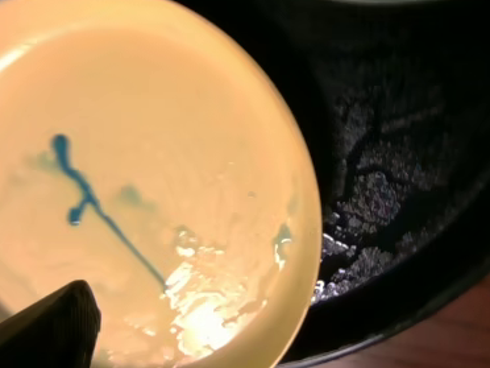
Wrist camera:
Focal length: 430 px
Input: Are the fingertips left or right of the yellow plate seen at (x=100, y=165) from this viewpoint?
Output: Right
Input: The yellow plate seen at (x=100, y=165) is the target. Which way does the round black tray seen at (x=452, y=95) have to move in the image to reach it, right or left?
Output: Left
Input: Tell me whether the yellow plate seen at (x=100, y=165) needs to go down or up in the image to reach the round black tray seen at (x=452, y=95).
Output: Up
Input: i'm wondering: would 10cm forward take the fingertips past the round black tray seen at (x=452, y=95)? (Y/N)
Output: Y
